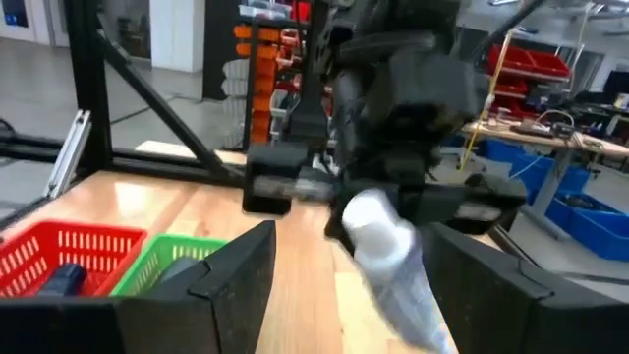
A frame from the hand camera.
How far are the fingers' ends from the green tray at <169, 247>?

approx. 29.6 cm

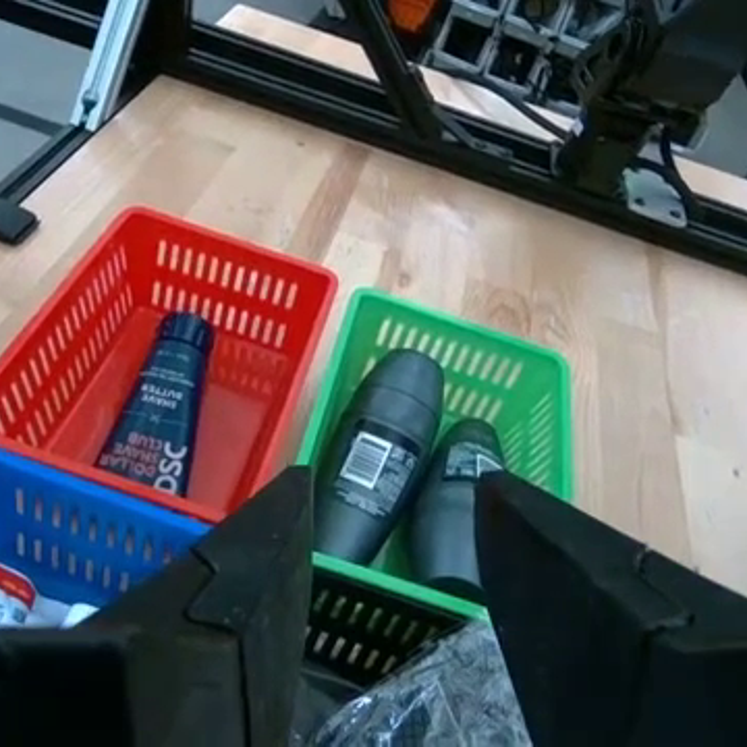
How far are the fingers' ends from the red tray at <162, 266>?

approx. 26.9 cm

